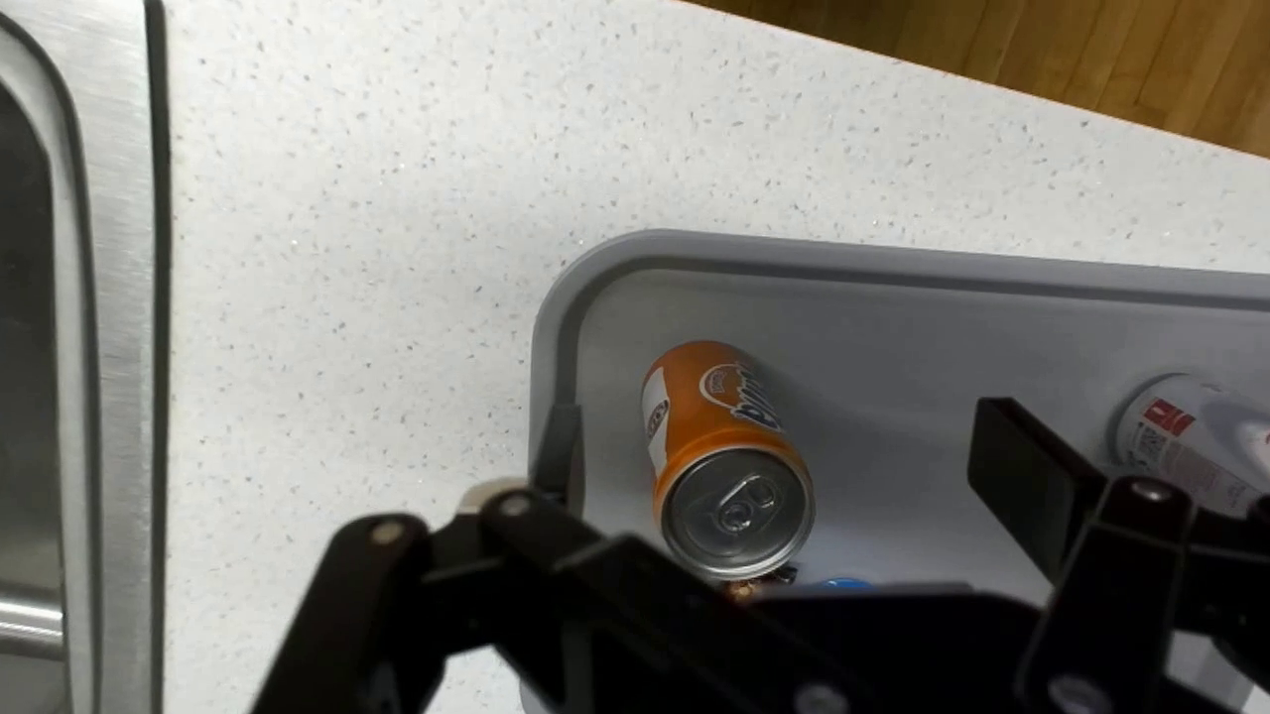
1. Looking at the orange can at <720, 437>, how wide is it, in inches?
2 inches
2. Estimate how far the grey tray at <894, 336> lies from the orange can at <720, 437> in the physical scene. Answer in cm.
14 centimetres
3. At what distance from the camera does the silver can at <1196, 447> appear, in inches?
12 inches
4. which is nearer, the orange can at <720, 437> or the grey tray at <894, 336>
the orange can
